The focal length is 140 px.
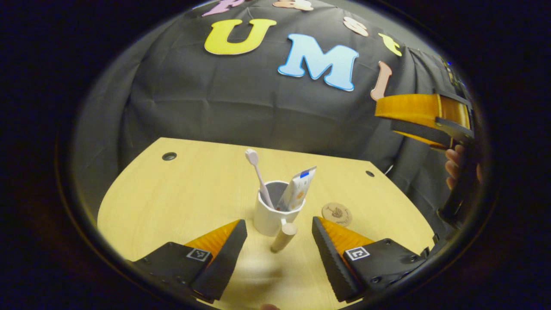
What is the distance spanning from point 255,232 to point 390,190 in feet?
2.132

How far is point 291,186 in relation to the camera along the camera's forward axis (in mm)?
175

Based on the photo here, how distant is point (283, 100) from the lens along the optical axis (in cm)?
56.8

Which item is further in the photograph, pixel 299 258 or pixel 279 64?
pixel 279 64

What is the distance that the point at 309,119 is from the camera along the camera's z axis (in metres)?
0.627

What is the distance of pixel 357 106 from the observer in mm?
590

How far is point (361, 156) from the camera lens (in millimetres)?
766

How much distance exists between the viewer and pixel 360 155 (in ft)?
2.499

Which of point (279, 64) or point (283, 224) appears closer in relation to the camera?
point (283, 224)

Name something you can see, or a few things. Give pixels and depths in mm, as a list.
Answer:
- rounded pale wooden handle (283, 237): 171 mm

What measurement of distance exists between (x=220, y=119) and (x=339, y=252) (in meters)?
0.659

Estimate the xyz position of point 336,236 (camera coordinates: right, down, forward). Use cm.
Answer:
(5.3, 7.8, 9.5)

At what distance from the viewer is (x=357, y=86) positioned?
1.719 feet

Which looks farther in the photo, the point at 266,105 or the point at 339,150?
the point at 339,150

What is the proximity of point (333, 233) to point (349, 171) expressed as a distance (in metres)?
0.562

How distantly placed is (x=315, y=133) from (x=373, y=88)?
0.449 meters

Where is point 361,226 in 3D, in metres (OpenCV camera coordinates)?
(0.244, 0.220, 0.295)

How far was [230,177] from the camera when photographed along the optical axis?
1.296ft
